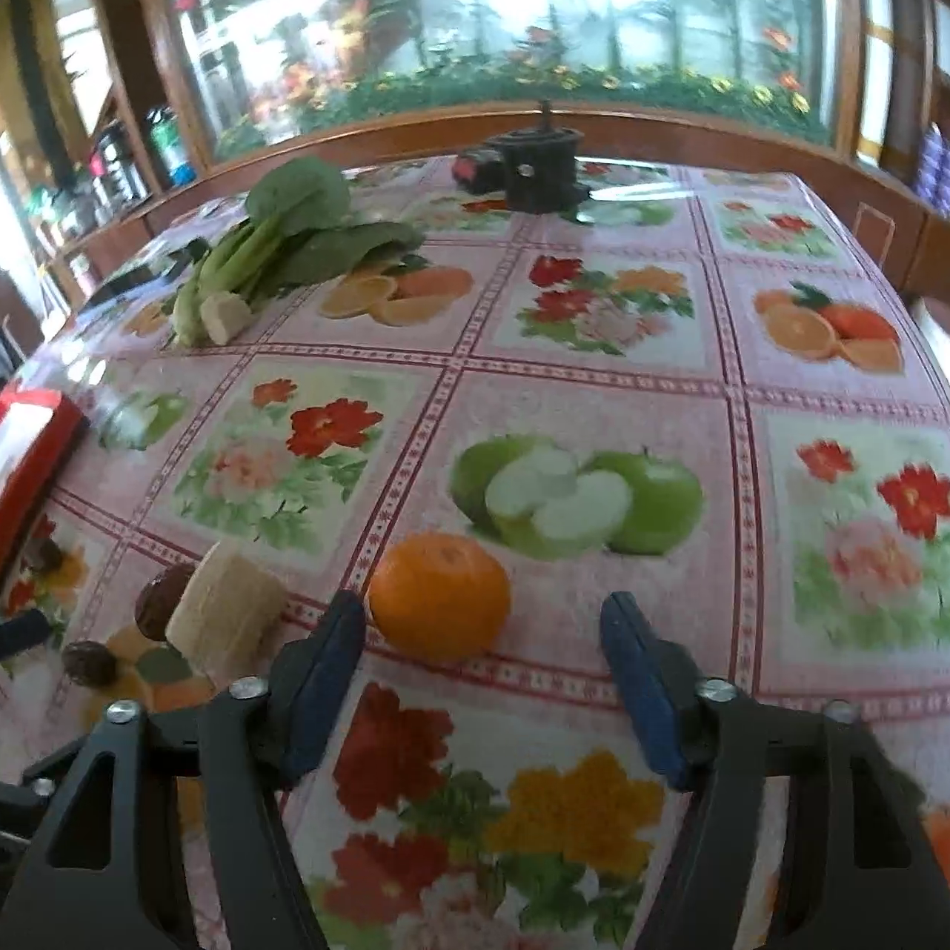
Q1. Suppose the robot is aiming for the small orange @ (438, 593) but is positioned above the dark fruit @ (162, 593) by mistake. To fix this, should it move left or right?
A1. right

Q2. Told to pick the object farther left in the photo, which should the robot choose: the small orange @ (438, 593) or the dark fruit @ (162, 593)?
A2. the dark fruit

